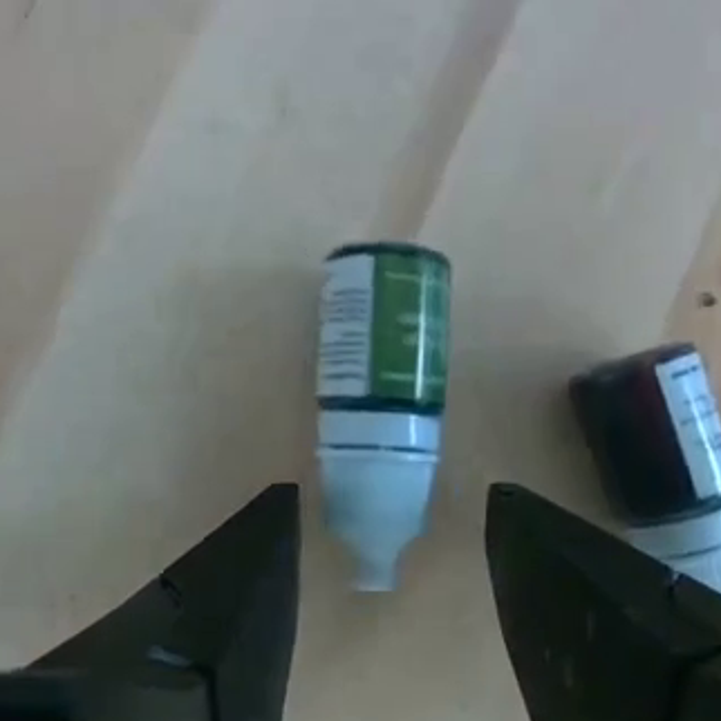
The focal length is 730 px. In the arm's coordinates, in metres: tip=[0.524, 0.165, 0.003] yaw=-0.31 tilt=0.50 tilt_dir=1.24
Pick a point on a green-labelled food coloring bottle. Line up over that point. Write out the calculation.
Green-labelled food coloring bottle: at (384, 359)
Where the gripper would land: (411, 525)
Offset right in the picture ~ -0.005 m
Offset up in the picture ~ 0.023 m
Picture right, in the arm's axes = (cos(yaw), sin(yaw)) = (cos(-0.31), sin(-0.31)) = (0.952, -0.305)
Picture up, in the arm's axes = (-sin(yaw), cos(yaw)) = (0.305, 0.952)
Move = offset right * picture right + offset up * picture up = -0.005 * (0.952, -0.305) + 0.023 * (0.305, 0.952) = (0.002, 0.023) m
Goal = tip + move = (0.524, 0.165) + (0.002, 0.023) = (0.526, 0.188) m
Length of the move = sqrt(0.002**2 + 0.023**2) = 0.023 m
Lined up to begin with (within 0.02 m)? 0.023 >= 0.02, so no
